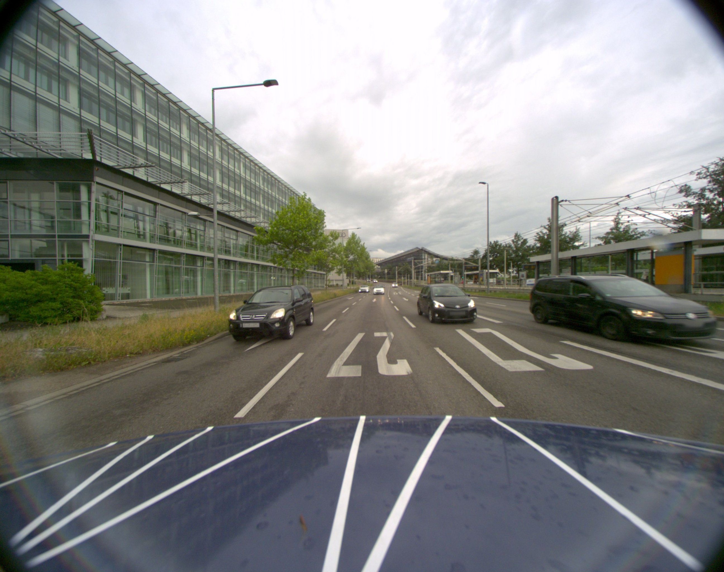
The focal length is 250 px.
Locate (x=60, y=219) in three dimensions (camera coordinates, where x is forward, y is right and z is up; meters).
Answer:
(15.70, -18.70, 4.28)

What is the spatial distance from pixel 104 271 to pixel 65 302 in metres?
14.5

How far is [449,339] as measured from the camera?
747cm

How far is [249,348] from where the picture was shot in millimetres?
7312

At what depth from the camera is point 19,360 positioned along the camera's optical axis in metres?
5.11

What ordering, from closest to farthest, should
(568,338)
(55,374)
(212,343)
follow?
1. (55,374)
2. (568,338)
3. (212,343)

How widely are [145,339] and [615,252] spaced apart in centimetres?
2138

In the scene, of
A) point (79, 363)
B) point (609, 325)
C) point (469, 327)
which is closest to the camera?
point (79, 363)

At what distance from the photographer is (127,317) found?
1304 centimetres

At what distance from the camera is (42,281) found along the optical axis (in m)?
10.2

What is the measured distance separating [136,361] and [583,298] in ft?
42.0

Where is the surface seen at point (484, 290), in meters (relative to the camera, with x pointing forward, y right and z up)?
(29.80, 14.16, -0.22)

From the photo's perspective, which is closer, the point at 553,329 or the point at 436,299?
the point at 553,329

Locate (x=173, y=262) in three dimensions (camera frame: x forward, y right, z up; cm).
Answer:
(2260, -1687, 234)

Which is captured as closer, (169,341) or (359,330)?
(169,341)

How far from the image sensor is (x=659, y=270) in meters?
12.2

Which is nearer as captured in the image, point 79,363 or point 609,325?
point 79,363

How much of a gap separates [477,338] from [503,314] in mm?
5892

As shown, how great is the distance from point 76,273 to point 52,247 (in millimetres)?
11450

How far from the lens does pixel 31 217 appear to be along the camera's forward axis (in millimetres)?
16274

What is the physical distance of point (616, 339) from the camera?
6.73m

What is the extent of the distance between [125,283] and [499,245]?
77.5 m

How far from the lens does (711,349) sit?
5.59m
